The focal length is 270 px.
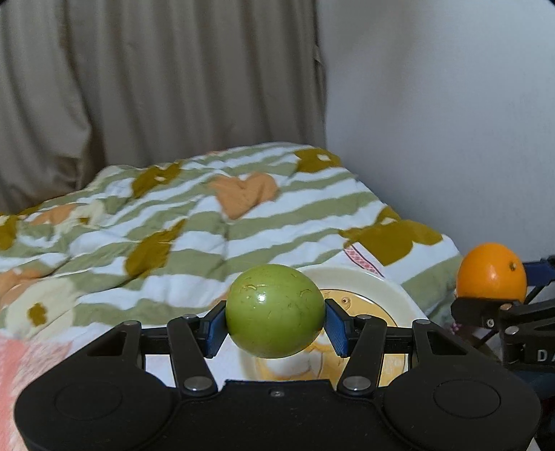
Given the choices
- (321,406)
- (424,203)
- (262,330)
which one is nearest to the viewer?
(321,406)

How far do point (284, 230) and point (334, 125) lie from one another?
716mm

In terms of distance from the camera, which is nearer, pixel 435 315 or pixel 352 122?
pixel 435 315

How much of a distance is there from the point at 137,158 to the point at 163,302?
95.0cm

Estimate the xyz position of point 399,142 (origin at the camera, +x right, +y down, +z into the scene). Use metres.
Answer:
(0.423, -0.294, 0.838)

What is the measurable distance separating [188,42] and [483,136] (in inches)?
45.00

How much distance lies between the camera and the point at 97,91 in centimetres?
87.0

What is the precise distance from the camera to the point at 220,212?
29.20 inches

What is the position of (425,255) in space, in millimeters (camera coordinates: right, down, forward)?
(300, 55, 485)

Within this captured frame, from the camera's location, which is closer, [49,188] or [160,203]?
[160,203]

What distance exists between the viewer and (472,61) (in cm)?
45.4

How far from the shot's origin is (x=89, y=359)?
0.058 m

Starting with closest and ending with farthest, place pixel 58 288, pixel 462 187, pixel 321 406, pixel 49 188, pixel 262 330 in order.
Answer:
1. pixel 321 406
2. pixel 262 330
3. pixel 58 288
4. pixel 462 187
5. pixel 49 188

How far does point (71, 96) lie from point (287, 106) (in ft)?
3.418

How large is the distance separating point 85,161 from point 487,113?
146.2 centimetres

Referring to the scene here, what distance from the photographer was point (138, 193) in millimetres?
919

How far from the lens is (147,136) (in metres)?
1.145

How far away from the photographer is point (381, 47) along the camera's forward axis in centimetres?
73.6

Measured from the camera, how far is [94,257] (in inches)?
25.12

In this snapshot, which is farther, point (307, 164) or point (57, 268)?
point (307, 164)

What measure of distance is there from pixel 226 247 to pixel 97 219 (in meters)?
0.525

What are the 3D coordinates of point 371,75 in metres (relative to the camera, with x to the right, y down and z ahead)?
(0.341, -0.560, 0.842)

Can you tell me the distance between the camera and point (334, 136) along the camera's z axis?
4.005 feet
